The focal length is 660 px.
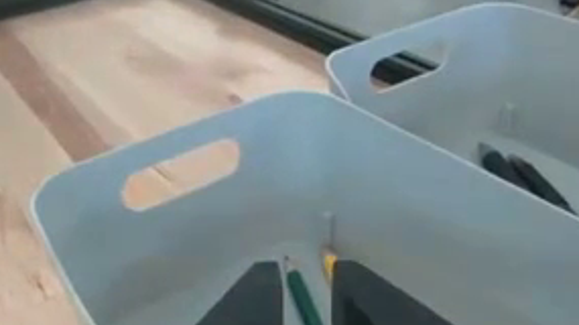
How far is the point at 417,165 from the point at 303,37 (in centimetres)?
31.0

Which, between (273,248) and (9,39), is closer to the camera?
(273,248)

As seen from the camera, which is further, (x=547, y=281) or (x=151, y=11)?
(x=151, y=11)

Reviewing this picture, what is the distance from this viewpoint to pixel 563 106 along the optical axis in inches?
14.81

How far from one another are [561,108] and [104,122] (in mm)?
293

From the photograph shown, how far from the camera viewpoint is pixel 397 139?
0.28 metres

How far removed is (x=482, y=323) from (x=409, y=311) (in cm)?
20.2

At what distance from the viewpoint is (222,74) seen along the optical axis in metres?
0.52

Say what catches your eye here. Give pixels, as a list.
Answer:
- pens (525, 177)

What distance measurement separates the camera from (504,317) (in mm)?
259

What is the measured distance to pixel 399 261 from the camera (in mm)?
306

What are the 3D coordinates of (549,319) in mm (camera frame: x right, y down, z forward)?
(92, 56, 241)

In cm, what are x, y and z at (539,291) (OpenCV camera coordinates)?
(8.8, 4.6, 24.1)

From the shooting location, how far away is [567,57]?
365mm

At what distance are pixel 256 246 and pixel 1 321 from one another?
4.98 inches

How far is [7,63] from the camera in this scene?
0.56m

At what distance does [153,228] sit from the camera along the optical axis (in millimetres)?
297

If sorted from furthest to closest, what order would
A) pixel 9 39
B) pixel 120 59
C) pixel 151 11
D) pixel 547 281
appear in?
pixel 151 11 > pixel 9 39 > pixel 120 59 > pixel 547 281
